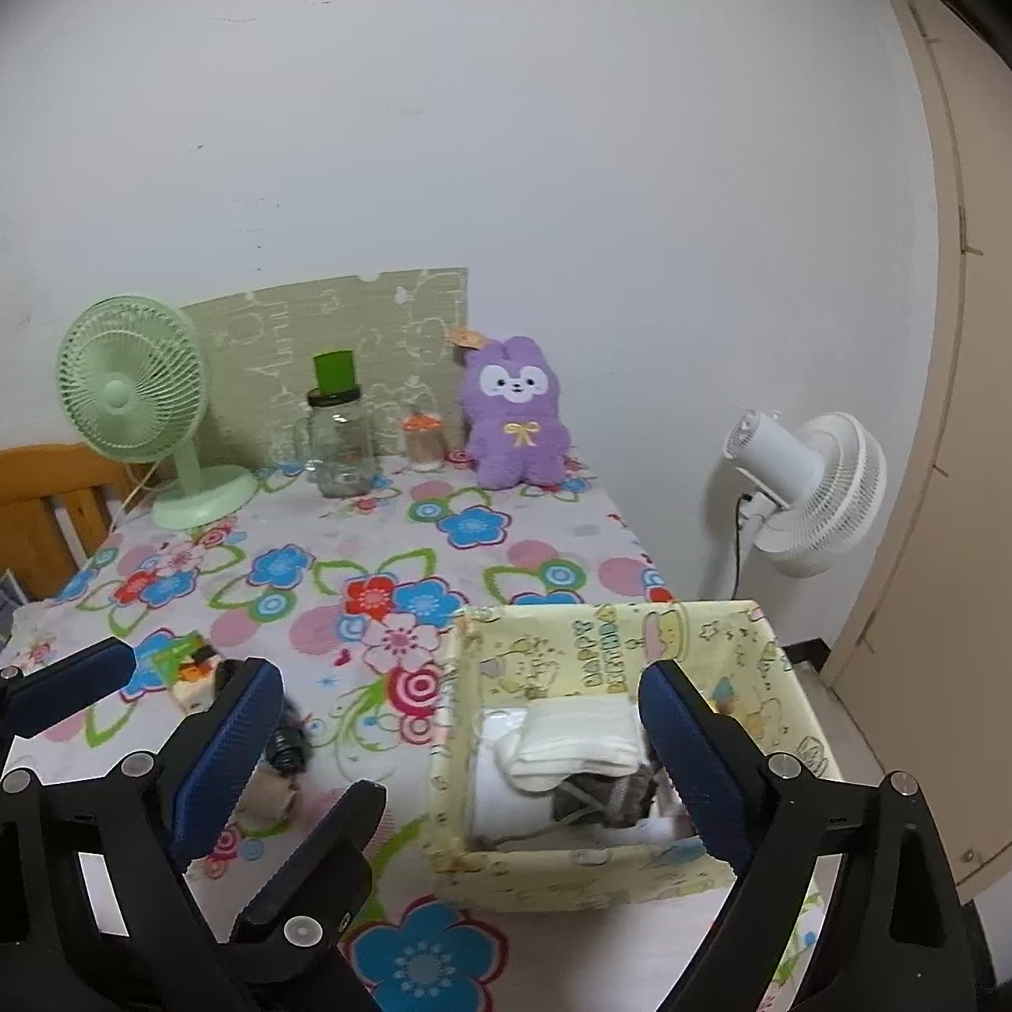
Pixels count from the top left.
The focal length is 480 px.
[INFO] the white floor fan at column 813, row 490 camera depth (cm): 59
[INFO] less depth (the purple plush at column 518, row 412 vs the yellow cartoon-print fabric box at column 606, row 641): yellow cartoon-print fabric box
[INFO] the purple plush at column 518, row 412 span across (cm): 13
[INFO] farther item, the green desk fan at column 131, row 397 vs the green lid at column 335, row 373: green lid
